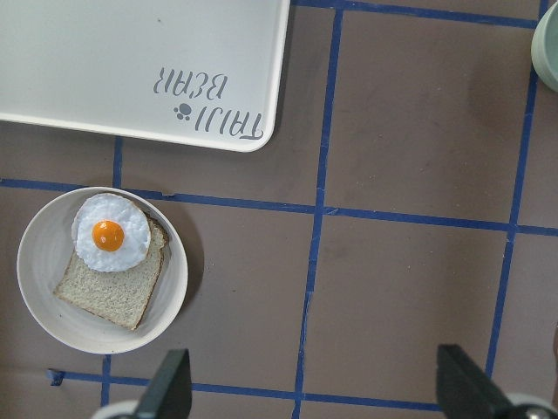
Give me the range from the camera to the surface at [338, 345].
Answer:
0.506 meters
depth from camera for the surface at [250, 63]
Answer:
0.469 meters
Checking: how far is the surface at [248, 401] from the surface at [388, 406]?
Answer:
0.180 meters
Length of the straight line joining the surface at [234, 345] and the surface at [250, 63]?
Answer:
0.343 meters
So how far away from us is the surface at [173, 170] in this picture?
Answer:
0.483 meters
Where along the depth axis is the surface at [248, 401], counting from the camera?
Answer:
0.514 meters
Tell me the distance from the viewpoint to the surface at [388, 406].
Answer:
0.515 meters
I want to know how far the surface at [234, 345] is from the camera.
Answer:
0.506 meters
